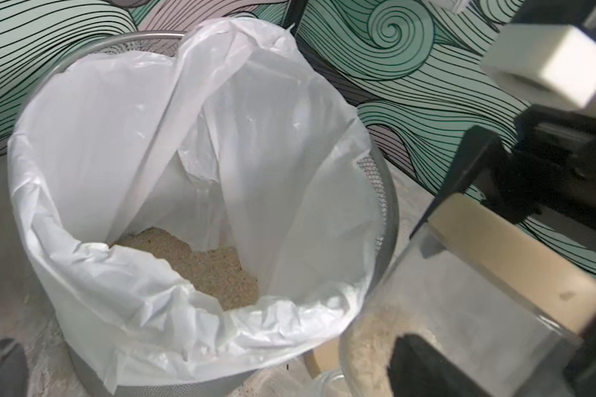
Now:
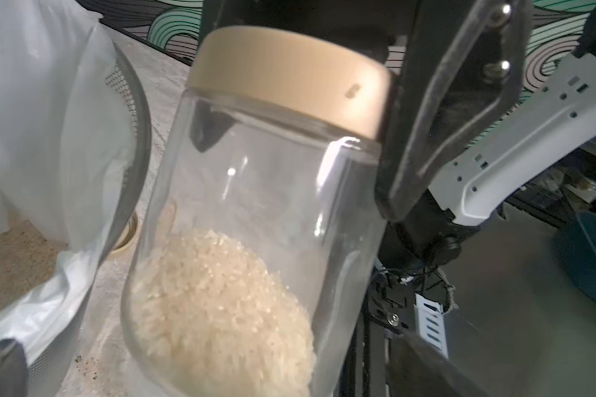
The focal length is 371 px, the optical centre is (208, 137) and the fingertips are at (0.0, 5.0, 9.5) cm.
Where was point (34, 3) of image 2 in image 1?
[309, 91]
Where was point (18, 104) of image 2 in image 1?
[266, 159]
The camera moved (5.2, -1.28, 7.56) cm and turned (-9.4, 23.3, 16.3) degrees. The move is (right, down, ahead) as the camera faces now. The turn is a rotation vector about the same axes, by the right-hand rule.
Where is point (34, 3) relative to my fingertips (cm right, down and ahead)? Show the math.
Match in image 1: (309, 91)
Lens distortion: small
Without the rotation = (309, 91) rotated by (9.4, -23.3, -16.3) degrees = (132, 23)
Disparity in x = 132 - 34 = 98 px
Pixels from centre = 132 - 208 = -76 px
Depth = (focal length * move right - pixels from centre * move ahead) / disparity = (371 * 5.2 - (-76) * 7.56) / 98 = (1929.2 - (-574.56)) / 98 = 2503.76 / 98 = 25.5 cm
Right of the camera: about -12.0 cm
Down from the camera: about -8.7 cm
Offset = (right, down, depth) - fingertips = (-12.0, -8.7, 25.5) - (0.0, 5.0, 9.5) = (-12.0, -13.7, 16.0) cm
If I closed now, would that point be between the fingertips? no
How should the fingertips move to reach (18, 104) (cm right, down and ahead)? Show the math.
Match in image 1: (266, 159)
Lens distortion: small
Without the rotation = (266, 159) rotated by (9.4, -23.3, -16.3) degrees = (109, 102)
Disparity in x = 109 - 18 = 91 px
Pixels from centre = 109 - 208 = -99 px
Depth = (focal length * move right - pixels from centre * move ahead) / disparity = (371 * 5.2 - (-99) * 7.56) / 91 = (1929.2 - (-748.44)) / 91 = 2677.64 / 91 = 29.4 cm
Right of the camera: about -15.1 cm
Down from the camera: about -2.5 cm
Offset = (right, down, depth) - fingertips = (-15.1, -2.5, 29.4) - (0.0, 5.0, 9.5) = (-15.1, -7.5, 19.9) cm
If I closed now, would that point be between the fingertips? no
